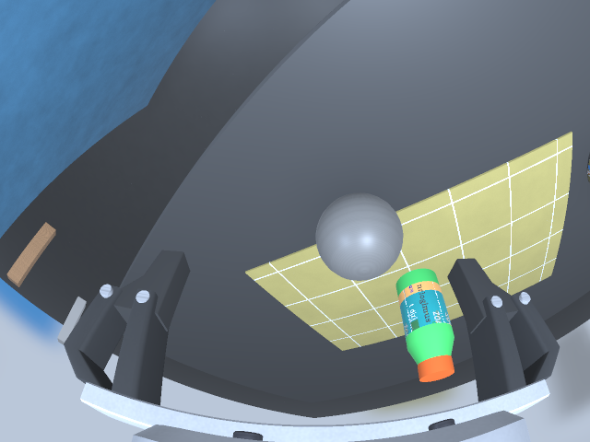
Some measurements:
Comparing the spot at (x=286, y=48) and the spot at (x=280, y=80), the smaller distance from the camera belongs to the spot at (x=280, y=80).
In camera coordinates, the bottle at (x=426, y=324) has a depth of 19.3 centimeters.
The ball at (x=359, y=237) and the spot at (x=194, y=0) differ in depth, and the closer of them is the ball at (x=359, y=237).
